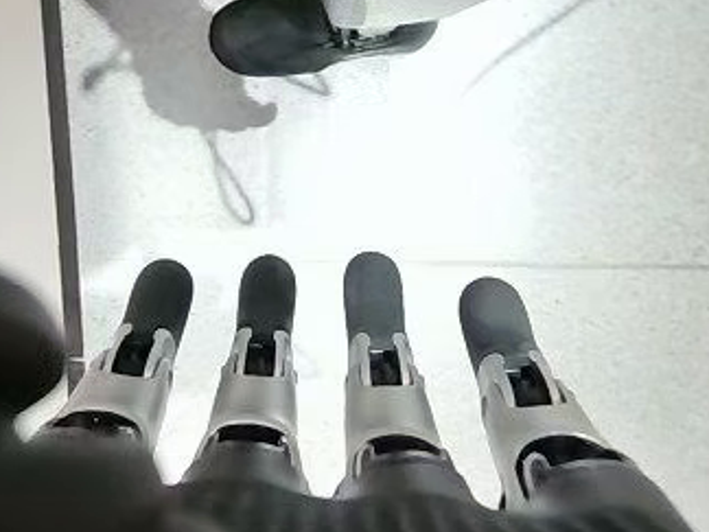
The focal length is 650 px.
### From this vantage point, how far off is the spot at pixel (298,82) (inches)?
The camera is 21.0in from the spot at pixel (298,82).

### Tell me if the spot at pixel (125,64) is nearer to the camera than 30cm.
No

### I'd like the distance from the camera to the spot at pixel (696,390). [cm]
The spot at pixel (696,390) sits about 58.5cm away.

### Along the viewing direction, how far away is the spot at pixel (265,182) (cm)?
Depth: 54.2cm.

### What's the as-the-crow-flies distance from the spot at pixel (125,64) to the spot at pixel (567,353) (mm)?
It comes to 440mm.

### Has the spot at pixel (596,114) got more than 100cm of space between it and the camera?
No

